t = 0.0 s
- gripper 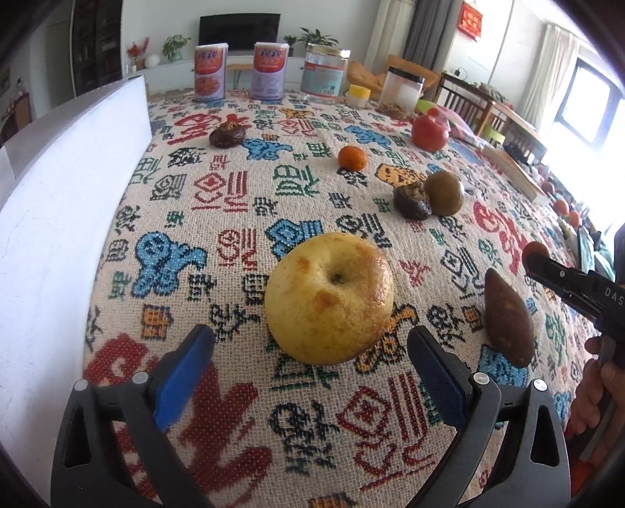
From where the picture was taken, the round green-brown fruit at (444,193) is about 8.2 inches away.
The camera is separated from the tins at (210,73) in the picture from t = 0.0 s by 12.4 inches.
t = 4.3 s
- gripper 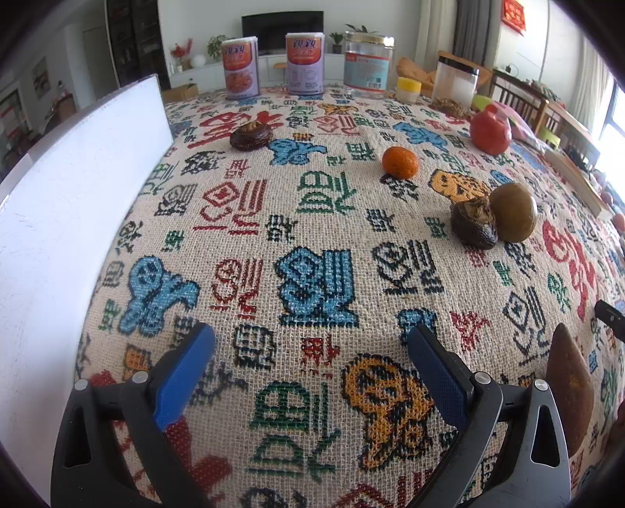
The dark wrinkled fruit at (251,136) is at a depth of 8.2 inches.
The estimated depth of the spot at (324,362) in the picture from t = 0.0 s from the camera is 4.1 inches.
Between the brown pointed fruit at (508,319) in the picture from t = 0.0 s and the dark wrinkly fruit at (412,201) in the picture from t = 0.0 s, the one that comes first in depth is the brown pointed fruit.
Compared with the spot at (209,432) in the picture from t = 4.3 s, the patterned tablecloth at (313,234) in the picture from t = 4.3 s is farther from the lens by 2.8 inches.
